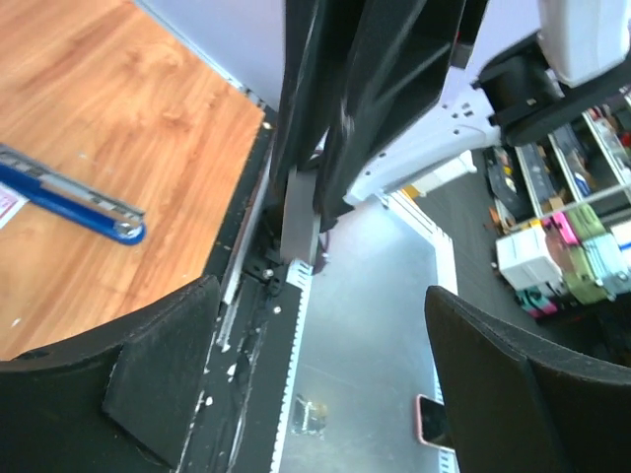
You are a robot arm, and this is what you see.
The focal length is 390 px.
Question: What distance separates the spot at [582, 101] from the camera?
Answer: 36.9 cm.

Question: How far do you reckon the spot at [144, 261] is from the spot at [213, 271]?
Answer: 9.1 cm.

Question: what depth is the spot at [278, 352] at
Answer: 50.5 cm.

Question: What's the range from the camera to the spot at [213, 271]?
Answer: 49.6 cm.

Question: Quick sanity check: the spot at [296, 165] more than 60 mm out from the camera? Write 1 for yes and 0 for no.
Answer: 1

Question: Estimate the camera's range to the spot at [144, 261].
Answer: 42.8 cm.

